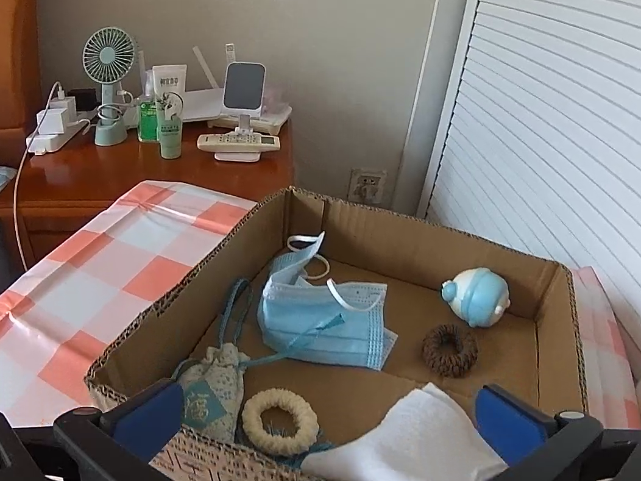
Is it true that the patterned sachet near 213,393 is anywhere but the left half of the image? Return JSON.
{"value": "no"}

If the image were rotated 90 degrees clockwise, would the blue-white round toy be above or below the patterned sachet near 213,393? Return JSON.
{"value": "below"}

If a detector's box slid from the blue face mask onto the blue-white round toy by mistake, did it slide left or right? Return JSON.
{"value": "right"}

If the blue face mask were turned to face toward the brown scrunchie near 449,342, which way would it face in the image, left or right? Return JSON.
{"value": "right"}

